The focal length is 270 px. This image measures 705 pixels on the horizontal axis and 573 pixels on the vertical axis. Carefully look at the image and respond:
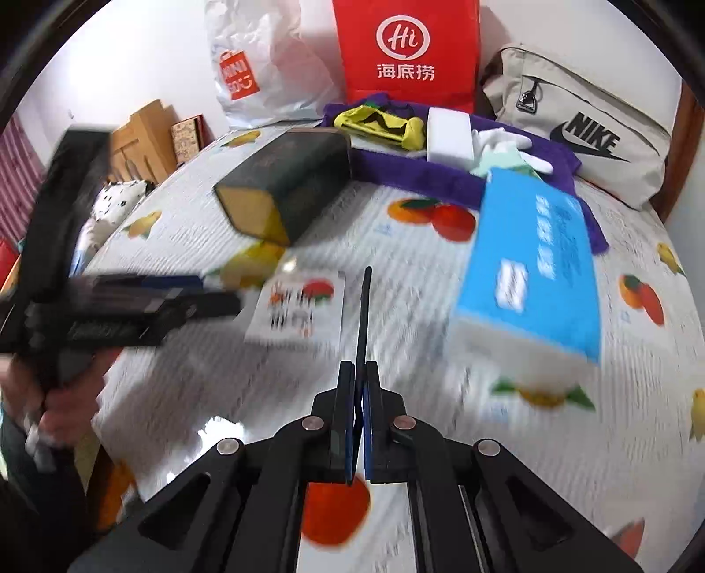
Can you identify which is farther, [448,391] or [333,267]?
[333,267]

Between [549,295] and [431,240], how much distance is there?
0.123 meters

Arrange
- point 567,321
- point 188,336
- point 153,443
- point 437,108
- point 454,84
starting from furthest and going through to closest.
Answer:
point 454,84
point 437,108
point 188,336
point 153,443
point 567,321

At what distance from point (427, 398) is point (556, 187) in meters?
0.281

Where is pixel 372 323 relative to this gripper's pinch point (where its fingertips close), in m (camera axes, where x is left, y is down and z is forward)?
(-0.009, -0.021, 0.051)

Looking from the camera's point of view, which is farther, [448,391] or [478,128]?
[478,128]

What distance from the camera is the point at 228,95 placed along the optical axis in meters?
0.368

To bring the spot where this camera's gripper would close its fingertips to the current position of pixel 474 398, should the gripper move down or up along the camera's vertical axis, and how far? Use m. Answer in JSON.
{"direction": "down", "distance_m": 0.022}

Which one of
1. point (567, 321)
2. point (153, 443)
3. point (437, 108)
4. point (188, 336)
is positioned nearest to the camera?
point (567, 321)

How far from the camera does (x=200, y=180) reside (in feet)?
1.115

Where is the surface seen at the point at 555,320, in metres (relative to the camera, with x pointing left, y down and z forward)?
(-0.096, 0.010, 0.106)

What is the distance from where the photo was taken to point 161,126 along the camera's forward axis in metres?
0.603

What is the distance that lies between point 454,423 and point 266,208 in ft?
0.651

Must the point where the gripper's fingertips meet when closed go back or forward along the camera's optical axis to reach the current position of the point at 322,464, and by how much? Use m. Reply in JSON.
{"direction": "back", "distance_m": 0.064}

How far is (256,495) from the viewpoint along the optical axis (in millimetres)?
47

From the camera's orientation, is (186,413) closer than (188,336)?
Yes

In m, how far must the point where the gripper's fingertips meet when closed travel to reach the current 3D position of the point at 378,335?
0.049

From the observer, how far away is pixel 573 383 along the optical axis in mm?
114

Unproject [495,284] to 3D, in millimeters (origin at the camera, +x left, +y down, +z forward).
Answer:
(-67, -8, 122)

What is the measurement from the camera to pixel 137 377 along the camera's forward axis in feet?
0.546

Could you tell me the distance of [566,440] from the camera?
11.7 centimetres

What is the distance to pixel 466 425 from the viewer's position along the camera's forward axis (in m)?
0.136

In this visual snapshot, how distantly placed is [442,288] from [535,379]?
0.306 feet

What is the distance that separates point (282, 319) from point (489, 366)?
0.461 feet

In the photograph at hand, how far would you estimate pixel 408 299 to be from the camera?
18.9cm

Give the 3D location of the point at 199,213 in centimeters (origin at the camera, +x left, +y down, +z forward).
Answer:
(19.7, -10.7, 28.4)

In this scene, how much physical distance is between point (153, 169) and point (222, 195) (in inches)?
37.28
